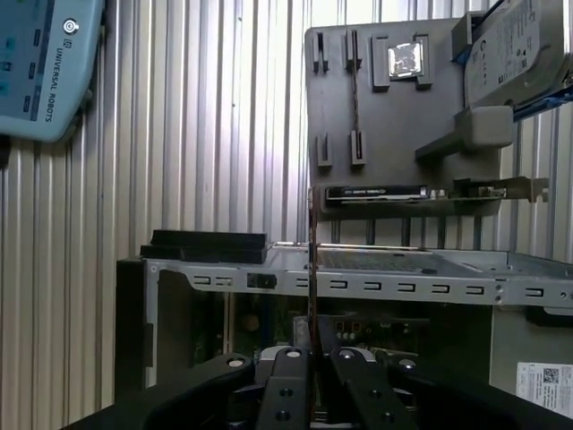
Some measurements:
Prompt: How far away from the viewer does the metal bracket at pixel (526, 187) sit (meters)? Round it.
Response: 0.27 m

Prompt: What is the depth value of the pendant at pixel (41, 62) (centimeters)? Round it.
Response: 38 cm

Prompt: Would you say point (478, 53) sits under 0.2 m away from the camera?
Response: no

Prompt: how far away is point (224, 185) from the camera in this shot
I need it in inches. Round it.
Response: 16 in

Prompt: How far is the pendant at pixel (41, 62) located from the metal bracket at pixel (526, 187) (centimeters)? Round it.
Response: 49 cm

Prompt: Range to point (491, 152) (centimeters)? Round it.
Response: 38 cm

